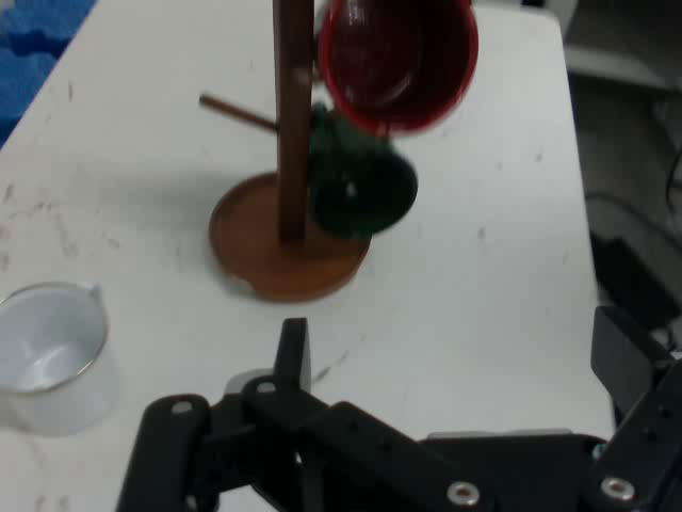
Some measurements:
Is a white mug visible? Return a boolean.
true
